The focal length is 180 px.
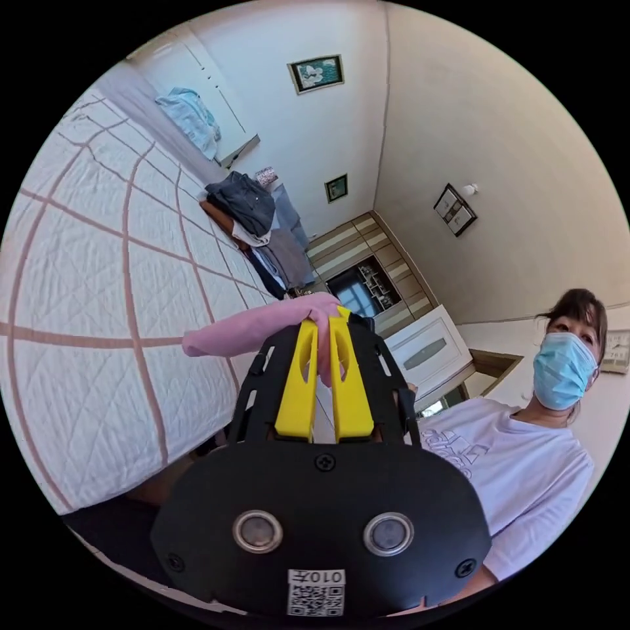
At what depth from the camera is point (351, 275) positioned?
14.079 ft

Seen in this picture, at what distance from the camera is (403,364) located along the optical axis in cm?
231.5

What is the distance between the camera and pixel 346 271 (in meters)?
4.29

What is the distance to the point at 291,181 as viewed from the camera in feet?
7.90

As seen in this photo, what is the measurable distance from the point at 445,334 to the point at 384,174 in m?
3.27

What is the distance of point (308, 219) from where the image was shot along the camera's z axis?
349.6 cm

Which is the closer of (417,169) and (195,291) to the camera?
(195,291)

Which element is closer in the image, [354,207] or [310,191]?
[310,191]

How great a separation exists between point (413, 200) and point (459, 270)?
1517 mm

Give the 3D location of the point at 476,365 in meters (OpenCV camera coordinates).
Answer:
(2.323, 0.636, 2.041)

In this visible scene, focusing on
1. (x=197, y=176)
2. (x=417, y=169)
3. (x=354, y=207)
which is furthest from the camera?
(x=354, y=207)

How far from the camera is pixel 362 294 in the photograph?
421.9 centimetres

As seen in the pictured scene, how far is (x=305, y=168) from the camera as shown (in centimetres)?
227.1

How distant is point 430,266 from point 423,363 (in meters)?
2.29

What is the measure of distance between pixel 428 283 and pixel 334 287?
2240 millimetres

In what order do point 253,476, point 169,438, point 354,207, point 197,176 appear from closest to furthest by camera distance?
point 253,476
point 169,438
point 197,176
point 354,207

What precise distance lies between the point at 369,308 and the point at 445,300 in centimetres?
175.6

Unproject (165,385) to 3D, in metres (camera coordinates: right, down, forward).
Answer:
(-0.214, 0.090, 0.196)

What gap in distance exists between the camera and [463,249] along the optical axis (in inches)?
87.44

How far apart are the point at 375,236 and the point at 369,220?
0.49m

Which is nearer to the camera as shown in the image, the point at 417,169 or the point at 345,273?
the point at 417,169

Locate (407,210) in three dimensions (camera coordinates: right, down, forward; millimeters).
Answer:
(1813, -2228, 3053)

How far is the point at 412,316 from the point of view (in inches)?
152.47
